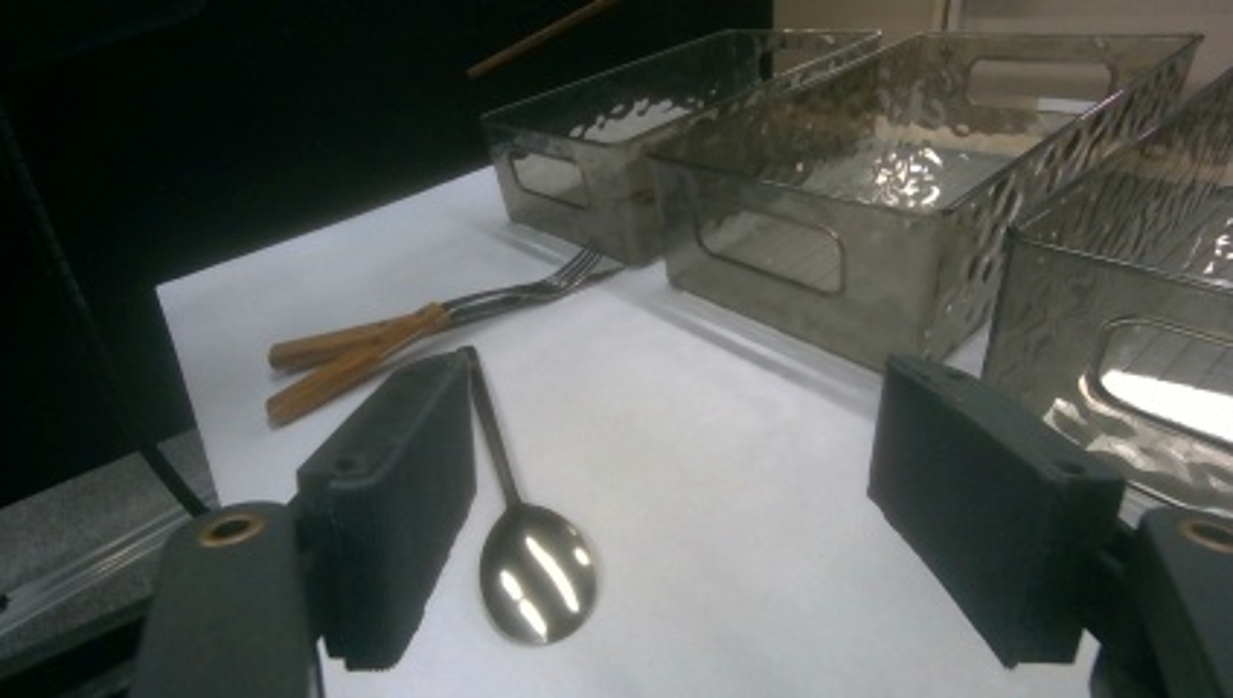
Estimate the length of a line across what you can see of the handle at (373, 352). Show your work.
Actual size ~ 9.8 cm
Edge pixels: (272, 417), (444, 308)
Size in the image = sqrt((444 - 272)**2 + (417 - 308)**2) = 204 px
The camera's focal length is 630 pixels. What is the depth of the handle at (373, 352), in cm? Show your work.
Distance from the camera = focal length * actual size / size in the image = 630 * 9.8 / 204 = 30.3 cm
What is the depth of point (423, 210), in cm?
52.4
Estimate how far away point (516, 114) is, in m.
0.451
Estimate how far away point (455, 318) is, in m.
0.350
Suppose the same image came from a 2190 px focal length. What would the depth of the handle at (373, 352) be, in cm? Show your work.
Distance from the camera = focal length * actual size / size in the image = 2190 * 9.8 / 204 = 105.2 cm
